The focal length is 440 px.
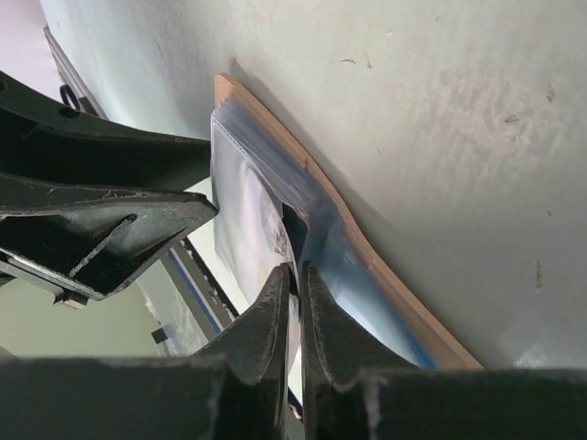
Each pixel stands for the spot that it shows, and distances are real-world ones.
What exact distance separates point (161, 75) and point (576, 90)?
0.782ft

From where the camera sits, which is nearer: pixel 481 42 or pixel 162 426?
pixel 162 426

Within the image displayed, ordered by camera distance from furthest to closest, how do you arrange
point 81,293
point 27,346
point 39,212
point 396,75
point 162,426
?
point 27,346, point 81,293, point 39,212, point 396,75, point 162,426

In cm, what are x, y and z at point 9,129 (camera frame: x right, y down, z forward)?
(-13.4, -4.3, 20.8)

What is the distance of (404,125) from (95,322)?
1.19 meters

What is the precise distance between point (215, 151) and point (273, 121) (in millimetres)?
34

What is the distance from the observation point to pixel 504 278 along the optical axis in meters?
0.10

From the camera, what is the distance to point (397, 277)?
0.437 ft

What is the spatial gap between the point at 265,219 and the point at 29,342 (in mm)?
1139

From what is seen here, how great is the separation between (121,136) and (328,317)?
15.7 centimetres

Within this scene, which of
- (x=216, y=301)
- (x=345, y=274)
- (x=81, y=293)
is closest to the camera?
(x=345, y=274)

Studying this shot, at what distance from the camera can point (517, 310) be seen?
0.10 m

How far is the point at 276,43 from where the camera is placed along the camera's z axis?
14.2 centimetres

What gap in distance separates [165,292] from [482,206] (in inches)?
22.76

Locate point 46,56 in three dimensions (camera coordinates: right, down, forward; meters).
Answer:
(-0.406, -0.269, 0.720)

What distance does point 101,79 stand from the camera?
1.442 ft

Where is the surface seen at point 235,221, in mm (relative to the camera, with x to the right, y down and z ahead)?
(-25, 1, 190)

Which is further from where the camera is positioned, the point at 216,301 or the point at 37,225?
the point at 216,301

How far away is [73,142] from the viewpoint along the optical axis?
0.21 metres

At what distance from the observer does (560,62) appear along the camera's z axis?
0.235 feet

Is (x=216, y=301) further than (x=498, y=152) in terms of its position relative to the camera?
Yes

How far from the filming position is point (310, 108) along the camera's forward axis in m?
0.14

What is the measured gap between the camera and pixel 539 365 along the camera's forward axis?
99mm
